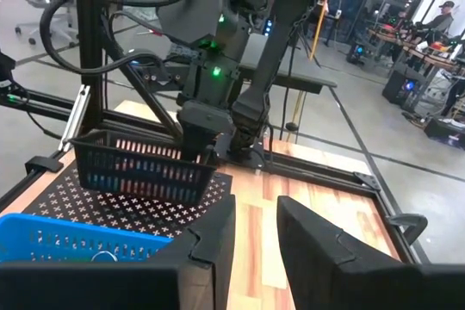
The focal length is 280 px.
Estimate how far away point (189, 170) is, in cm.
44.5
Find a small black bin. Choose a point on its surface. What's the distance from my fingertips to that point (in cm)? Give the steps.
Where the fingertips would meet: pixel (263, 204), depth ~ 10.9 cm
Small black bin: pixel (129, 164), depth ~ 44.3 cm
Ahead = object depth - fingertip depth = 44.3 - 10.9 = 33.4 cm
Right of the fingertips ~ -18.0 cm
Down from the fingertips ~ -0.6 cm
Distance = sqrt(ahead**2 + right**2 + down**2) = sqrt(33.4**2 + (-18.0)**2 + (-0.6)**2) = 37.9 cm
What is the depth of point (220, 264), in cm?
6.4
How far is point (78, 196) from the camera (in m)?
0.481
